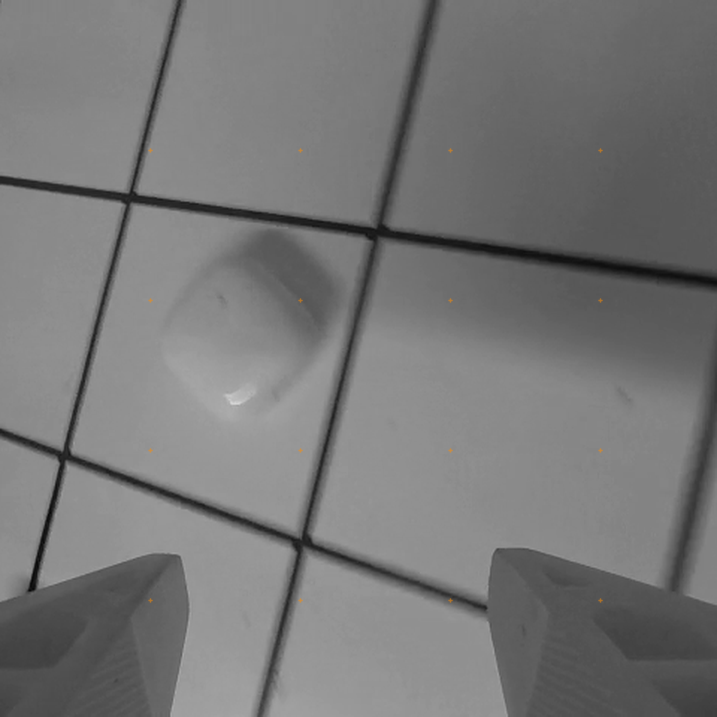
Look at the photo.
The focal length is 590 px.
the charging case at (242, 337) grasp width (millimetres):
45
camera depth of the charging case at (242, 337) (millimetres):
185
